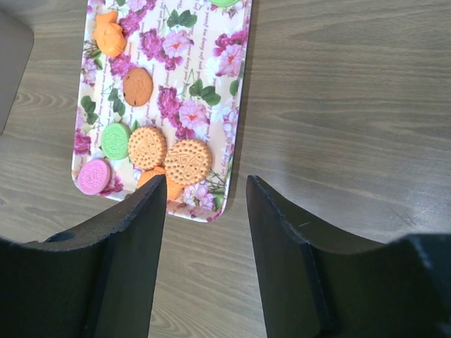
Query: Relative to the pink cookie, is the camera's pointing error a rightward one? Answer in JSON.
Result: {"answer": "yes"}
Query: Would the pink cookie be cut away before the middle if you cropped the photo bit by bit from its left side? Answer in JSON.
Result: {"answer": "yes"}
